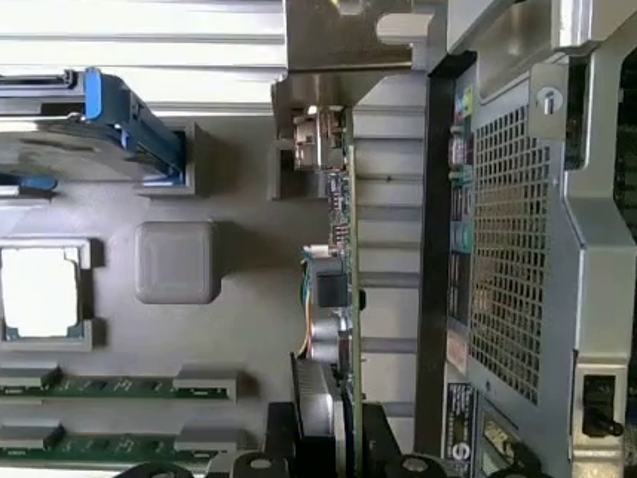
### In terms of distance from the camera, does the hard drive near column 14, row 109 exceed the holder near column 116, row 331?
No

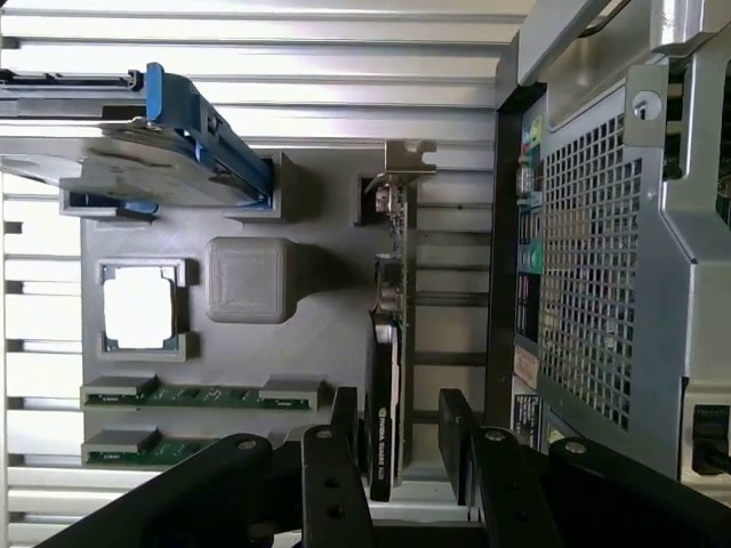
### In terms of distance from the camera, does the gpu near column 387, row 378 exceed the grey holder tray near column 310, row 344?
No

